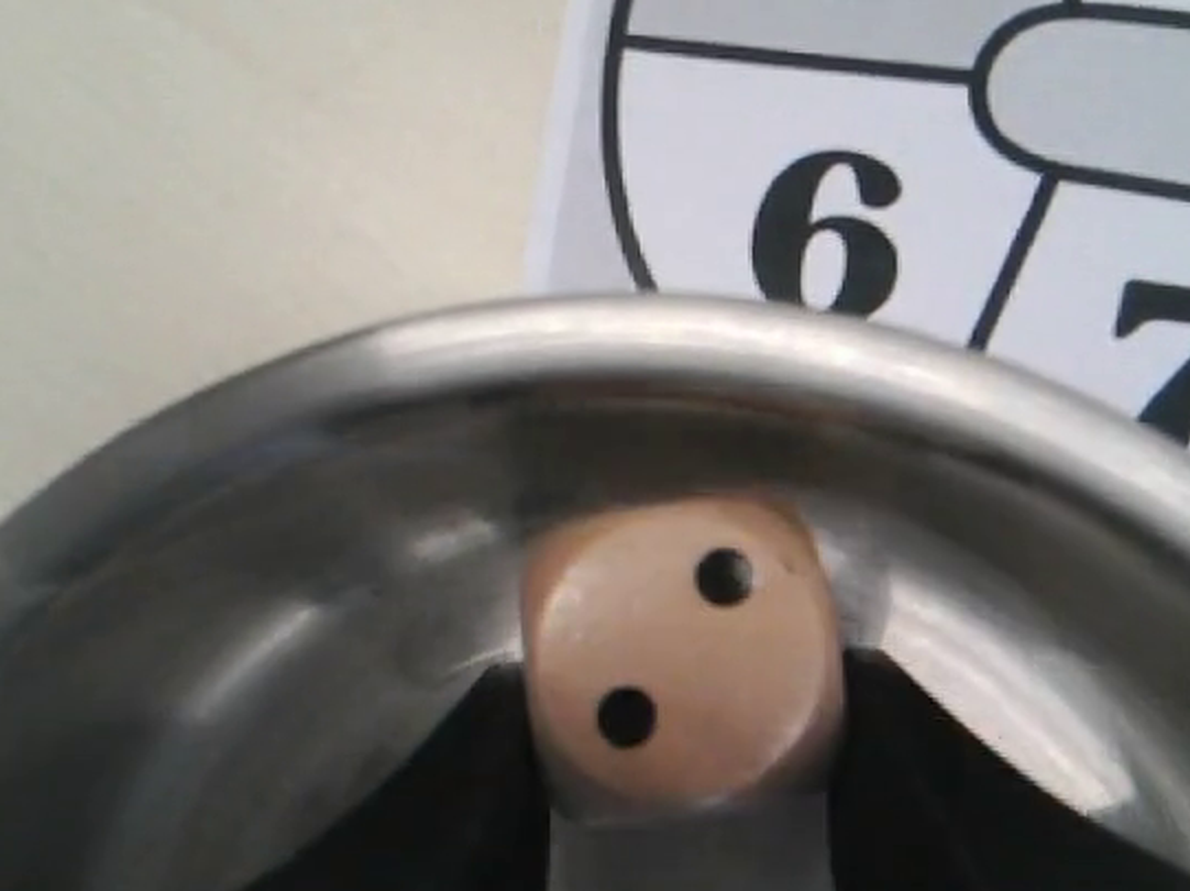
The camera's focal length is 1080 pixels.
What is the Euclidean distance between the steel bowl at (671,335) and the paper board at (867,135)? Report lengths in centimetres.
5.9 centimetres
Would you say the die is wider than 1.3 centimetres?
Yes
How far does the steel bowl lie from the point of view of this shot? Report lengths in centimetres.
10.3 centimetres
